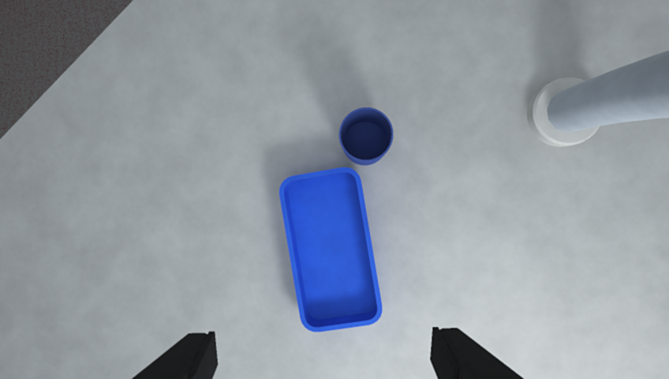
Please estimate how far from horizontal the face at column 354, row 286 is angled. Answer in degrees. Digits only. 0
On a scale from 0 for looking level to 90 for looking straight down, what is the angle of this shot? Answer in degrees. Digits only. 86
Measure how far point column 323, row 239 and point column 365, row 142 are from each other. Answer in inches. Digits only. 6
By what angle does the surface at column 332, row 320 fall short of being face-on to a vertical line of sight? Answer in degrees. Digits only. 88
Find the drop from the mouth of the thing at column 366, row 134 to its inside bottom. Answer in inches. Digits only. 3
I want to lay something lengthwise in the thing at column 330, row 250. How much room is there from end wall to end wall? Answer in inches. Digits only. 8
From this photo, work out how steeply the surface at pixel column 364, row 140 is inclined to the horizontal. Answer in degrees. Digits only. 0
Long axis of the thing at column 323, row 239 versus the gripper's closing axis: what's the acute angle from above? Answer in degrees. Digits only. 81
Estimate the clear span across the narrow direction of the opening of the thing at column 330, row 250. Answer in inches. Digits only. 4
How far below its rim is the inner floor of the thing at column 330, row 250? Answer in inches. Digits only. 1
